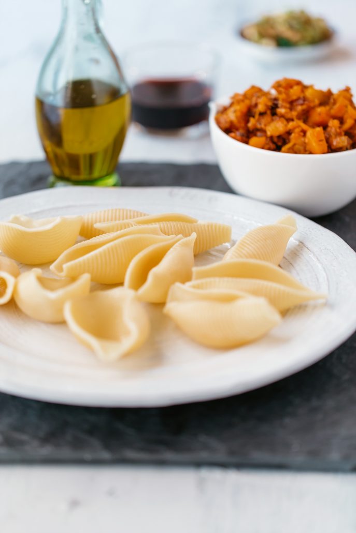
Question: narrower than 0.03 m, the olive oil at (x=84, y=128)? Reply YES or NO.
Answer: NO

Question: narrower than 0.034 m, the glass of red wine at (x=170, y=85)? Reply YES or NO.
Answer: NO

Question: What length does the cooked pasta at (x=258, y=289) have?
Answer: Somewhere around 0.075 m.

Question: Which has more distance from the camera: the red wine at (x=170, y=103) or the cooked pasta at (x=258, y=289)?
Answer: My answer is the red wine.

